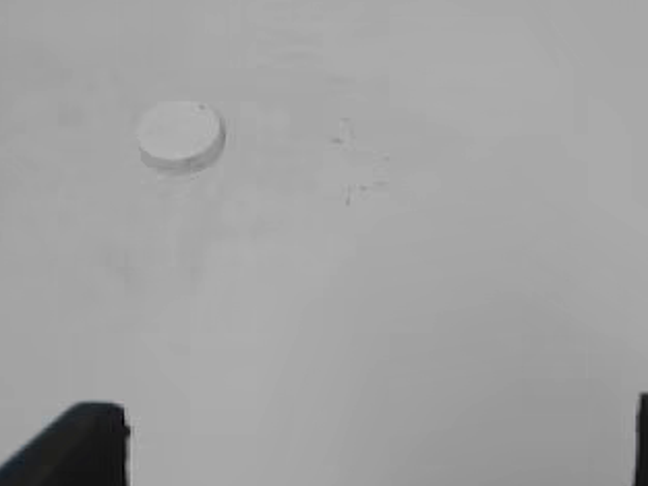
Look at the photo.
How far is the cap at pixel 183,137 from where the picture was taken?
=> 48.2cm
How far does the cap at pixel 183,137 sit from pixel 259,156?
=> 3.7cm
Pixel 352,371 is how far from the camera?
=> 40.0cm
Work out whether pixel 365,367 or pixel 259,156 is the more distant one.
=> pixel 259,156
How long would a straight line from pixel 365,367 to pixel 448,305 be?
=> 4.5cm
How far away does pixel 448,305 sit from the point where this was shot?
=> 41.6cm
